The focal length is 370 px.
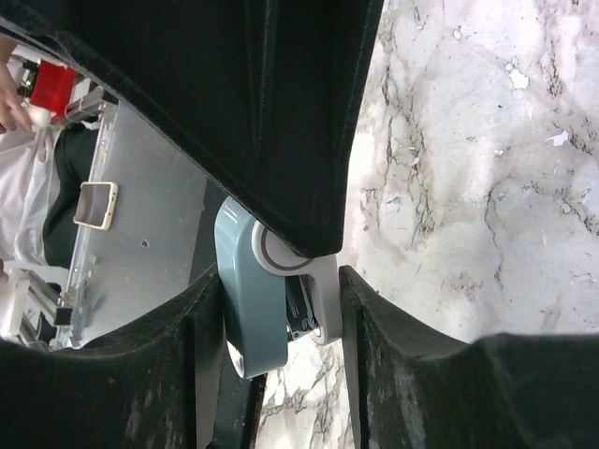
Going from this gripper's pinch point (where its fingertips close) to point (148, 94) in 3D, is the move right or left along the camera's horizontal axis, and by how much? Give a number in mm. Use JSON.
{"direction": "left", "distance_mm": 23}

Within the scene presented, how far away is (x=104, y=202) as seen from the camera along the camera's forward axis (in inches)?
23.65

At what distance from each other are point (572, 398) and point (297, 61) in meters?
0.077

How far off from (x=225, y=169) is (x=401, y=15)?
0.794 ft

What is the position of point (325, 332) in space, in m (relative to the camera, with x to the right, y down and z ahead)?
(0.008, 0.035, 0.122)

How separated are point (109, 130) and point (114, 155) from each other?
80mm

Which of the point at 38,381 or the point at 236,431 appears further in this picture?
the point at 236,431

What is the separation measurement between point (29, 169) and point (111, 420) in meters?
1.067

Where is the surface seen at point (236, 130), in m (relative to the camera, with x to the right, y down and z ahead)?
(-0.014, -0.021, 0.080)

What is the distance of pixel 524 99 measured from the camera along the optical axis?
0.636ft

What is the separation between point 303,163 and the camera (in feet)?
0.296

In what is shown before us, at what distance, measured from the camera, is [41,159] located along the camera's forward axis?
0.889 meters

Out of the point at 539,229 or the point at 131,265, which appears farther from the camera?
the point at 131,265

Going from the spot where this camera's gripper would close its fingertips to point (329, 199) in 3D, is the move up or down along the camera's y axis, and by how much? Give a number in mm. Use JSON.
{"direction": "up", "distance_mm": 27}

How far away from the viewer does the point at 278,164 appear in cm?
8.7

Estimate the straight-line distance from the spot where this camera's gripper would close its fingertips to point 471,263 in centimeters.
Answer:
11.0

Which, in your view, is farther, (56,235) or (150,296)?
(56,235)

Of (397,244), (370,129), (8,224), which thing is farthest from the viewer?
(8,224)

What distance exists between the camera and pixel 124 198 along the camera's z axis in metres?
0.578

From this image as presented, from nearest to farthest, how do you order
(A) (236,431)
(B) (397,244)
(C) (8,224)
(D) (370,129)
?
(B) (397,244)
(D) (370,129)
(A) (236,431)
(C) (8,224)

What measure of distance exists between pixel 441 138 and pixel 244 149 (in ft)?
0.576

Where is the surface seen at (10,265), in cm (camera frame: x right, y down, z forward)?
(-73.3, 9.6, 91.1)

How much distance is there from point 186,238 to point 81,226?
0.418m

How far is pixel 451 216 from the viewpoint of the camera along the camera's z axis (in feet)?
0.694

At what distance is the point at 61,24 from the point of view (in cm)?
6.1

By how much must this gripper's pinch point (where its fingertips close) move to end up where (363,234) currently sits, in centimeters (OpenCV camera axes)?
(4.8, -1.5, 10.3)

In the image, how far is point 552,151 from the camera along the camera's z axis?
18.1cm
